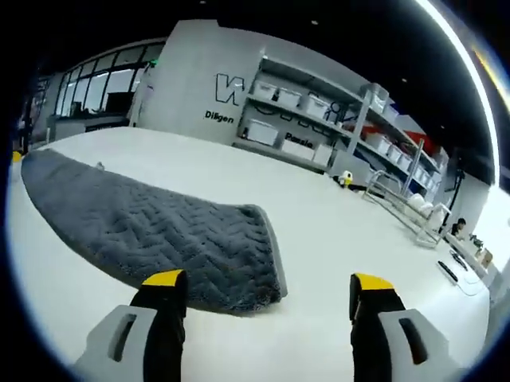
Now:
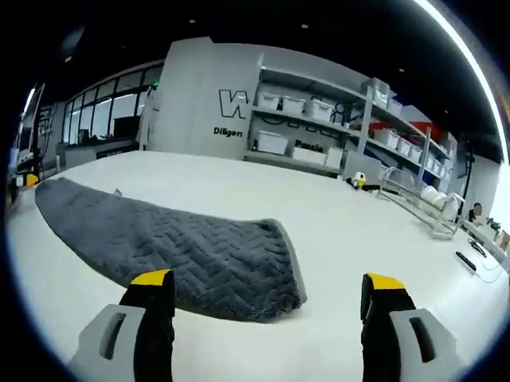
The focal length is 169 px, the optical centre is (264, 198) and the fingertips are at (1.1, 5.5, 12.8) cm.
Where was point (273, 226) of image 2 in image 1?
[256, 213]
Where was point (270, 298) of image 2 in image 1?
[248, 288]
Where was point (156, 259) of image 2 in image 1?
[130, 237]
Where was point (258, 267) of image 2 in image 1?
[236, 255]
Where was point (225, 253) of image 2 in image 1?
[202, 236]
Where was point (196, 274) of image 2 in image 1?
[169, 257]
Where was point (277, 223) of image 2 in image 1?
[260, 210]
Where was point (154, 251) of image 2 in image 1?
[129, 229]
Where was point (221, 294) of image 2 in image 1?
[194, 280]
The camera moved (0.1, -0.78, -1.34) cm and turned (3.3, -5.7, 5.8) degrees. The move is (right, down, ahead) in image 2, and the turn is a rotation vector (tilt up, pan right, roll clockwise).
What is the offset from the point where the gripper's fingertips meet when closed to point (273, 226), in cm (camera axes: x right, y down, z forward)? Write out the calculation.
Same point in image 1: (256, 213)
Lens distortion: small
Without the rotation = (256, 213) rotated by (-3.3, 5.7, -5.8) degrees = (275, 223)
Shift in y = 223 - 226 = -3 px, too small to triangulate
Depth by eye ≈ 24.8 cm
Right of the camera = (x - centre x) * depth / focal length = (273 - 264) * 24.8 / 169 = 1.3 cm
Down from the camera = (y - centre y) * depth / focal length = (226 - 198) * 24.8 / 169 = 4.1 cm
Offset = (right, down, depth) - fingertips = (1.3, 4.1, 24.8) - (1.1, 5.5, 12.8) = (0.2, -1.4, 12.0) cm
Would closing now pinch that exact spot? no
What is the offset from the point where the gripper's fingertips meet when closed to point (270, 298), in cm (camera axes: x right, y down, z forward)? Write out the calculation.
Same point in image 1: (248, 288)
Lens distortion: too large to triangulate
Depth by eye ≈ 14.0 cm
Right of the camera ≈ 0.6 cm
Down from the camera ≈ 9.4 cm
Offset = (right, down, depth) - fingertips = (0.6, 9.4, 14.0) - (1.1, 5.5, 12.8) = (-0.5, 3.9, 1.2) cm
Would closing now pinch that exact spot? no
